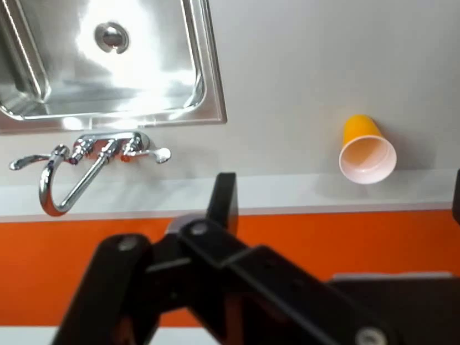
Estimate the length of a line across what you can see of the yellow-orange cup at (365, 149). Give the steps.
Real size ≈ 9.0 cm
Edge pixels: (340, 169), (382, 136)
Apparent size = √((382 - 340)² + (169 - 136)²) = 53 px
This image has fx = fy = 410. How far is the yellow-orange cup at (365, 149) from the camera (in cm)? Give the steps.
Depth = focal length × real size / apparent size = 410 × 9.0 / 53 = 69.6 cm
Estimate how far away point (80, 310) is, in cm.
8.6
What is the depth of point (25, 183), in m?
0.893
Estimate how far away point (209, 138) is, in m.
0.806
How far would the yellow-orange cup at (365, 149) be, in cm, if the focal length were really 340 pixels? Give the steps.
Depth = focal length × real size / apparent size = 340 × 9.0 / 53 = 57.7 cm
